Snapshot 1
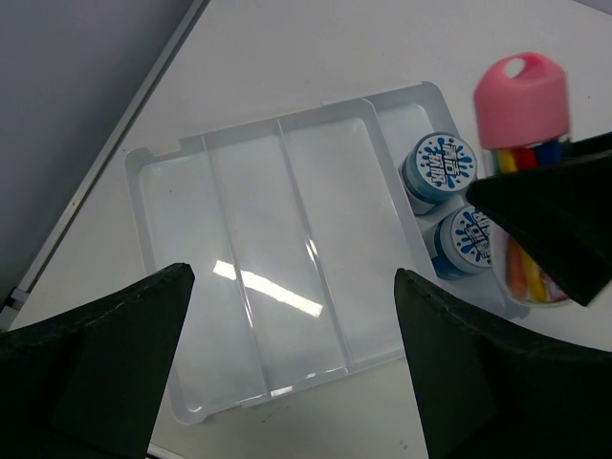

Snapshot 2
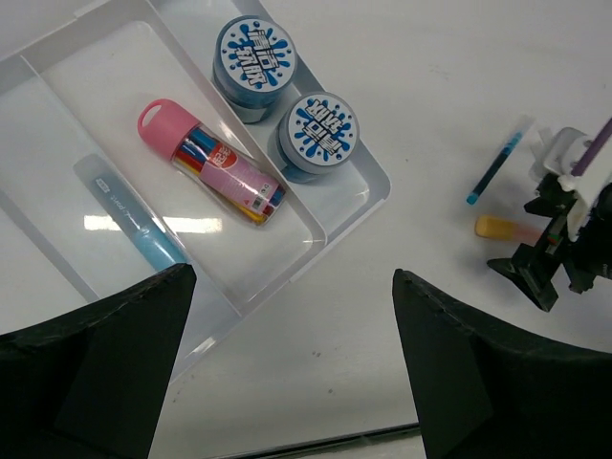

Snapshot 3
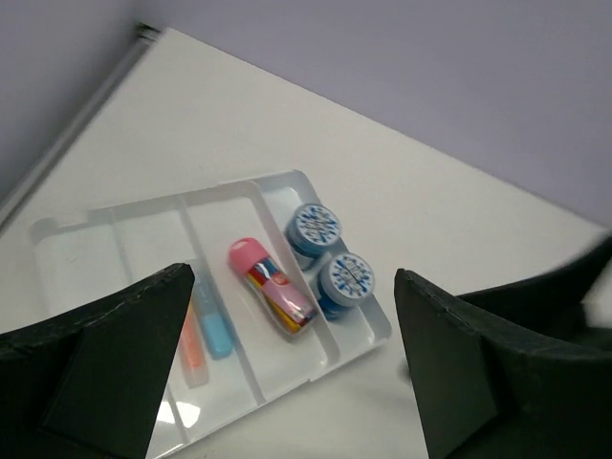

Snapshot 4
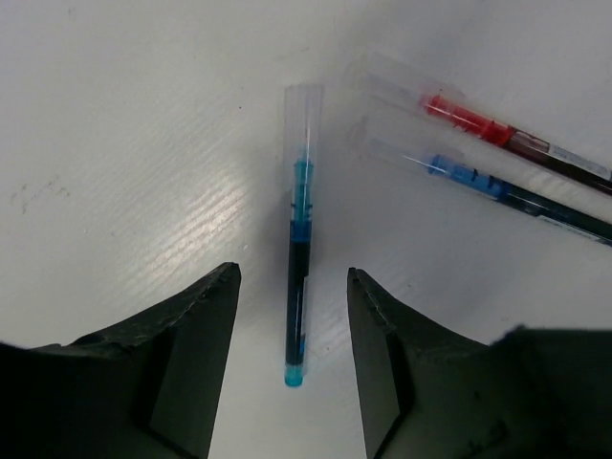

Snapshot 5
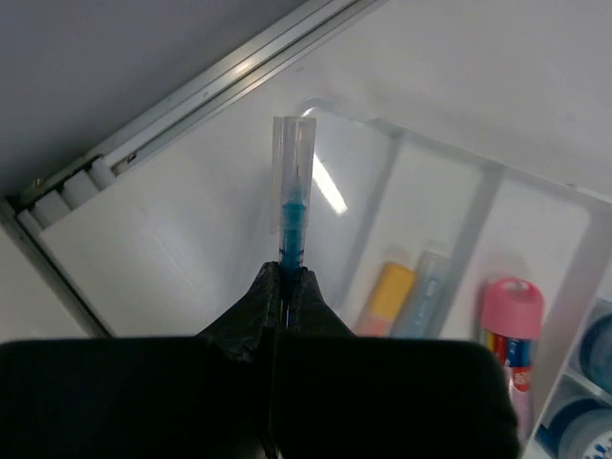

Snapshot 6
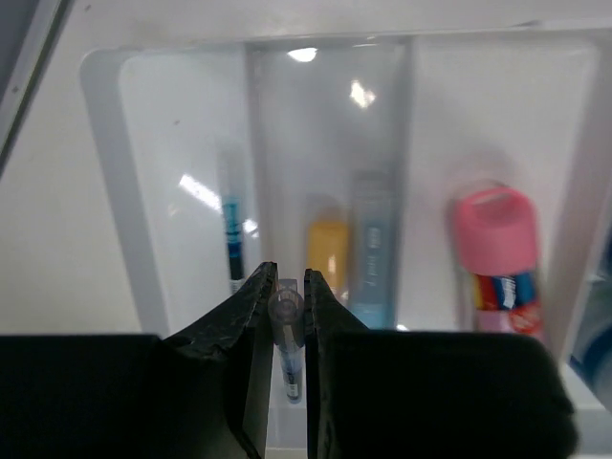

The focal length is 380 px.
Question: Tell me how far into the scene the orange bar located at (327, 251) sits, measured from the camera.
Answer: Approx. 22.6 centimeters.

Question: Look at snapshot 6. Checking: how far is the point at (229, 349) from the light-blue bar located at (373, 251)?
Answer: Approx. 16.9 centimeters.

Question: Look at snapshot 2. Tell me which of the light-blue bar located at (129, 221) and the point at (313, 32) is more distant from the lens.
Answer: The point at (313, 32).

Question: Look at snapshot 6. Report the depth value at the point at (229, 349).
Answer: Approx. 6.7 centimeters.

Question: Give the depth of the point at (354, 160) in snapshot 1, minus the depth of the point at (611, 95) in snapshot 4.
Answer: 26.7 centimeters.

